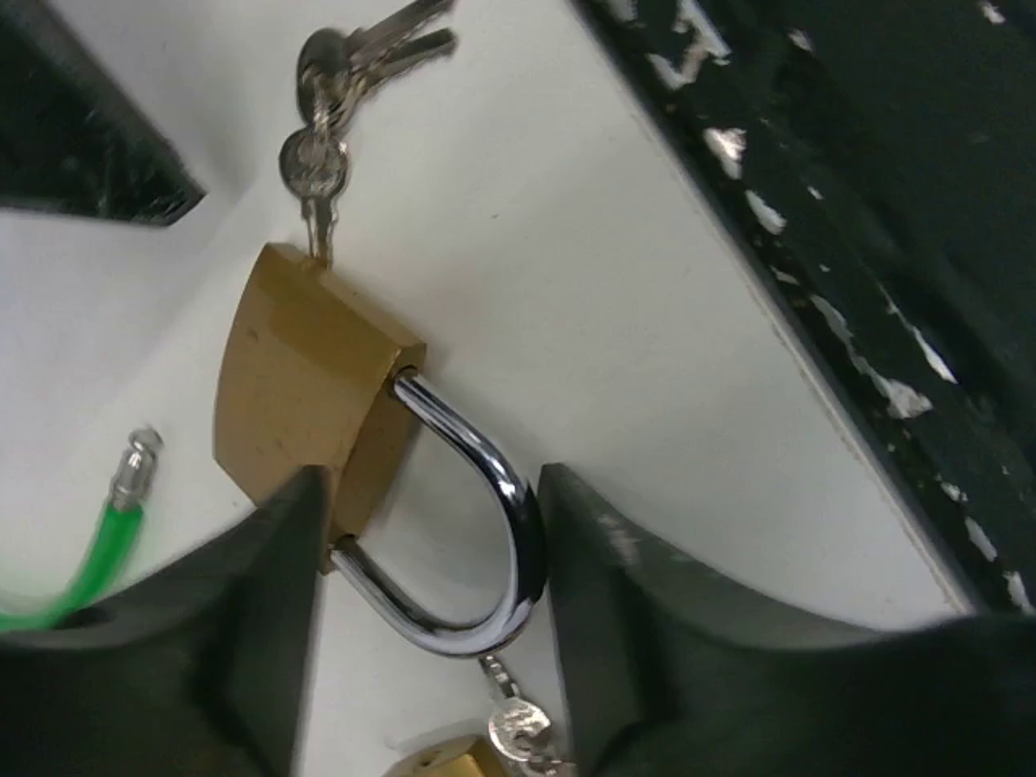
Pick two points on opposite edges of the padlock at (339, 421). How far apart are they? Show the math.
Actual span ≈ 9.9 cm
Endpoints: (235, 320), (531, 609)
Span in pixels = √((531 − 235)² + (609 − 320)²) = 414 px
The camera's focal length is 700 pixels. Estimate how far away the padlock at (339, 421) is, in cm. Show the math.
Distance = focal length × actual span ÷ span in pixels = 700 × 9.9 ÷ 414 = 16.7 cm
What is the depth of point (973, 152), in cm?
9.9
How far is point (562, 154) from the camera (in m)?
0.134
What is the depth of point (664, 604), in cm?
7.6
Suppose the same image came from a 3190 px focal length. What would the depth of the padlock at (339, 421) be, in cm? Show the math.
Distance = focal length × actual span ÷ span in pixels = 3190 × 9.9 ÷ 414 = 76.3 cm
